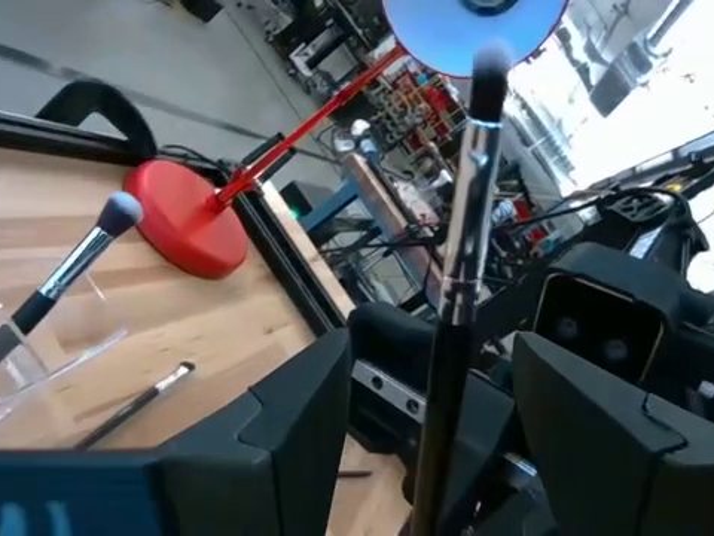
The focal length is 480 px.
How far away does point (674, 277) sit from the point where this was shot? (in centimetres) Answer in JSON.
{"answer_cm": 16.6}
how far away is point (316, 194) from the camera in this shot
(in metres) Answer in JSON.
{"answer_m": 2.222}
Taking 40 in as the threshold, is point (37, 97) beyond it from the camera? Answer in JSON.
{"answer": true}
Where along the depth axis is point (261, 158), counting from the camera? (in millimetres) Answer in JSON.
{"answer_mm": 553}
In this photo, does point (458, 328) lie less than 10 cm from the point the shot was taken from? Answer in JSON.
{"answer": true}
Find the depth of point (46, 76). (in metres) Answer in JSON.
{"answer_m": 2.007}
